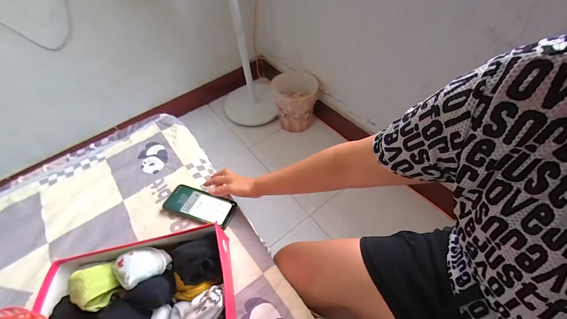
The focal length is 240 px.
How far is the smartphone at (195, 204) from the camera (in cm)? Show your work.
Edges: (168, 196), (232, 216)
Real size across the line of sight ≈ 16.6 cm
Size in the image = √((232 - 168)² + (216 - 196)²) = 67 px
Depth = focal length · real size / size in the image = 240 · 16.6 / 67 = 59.5 cm
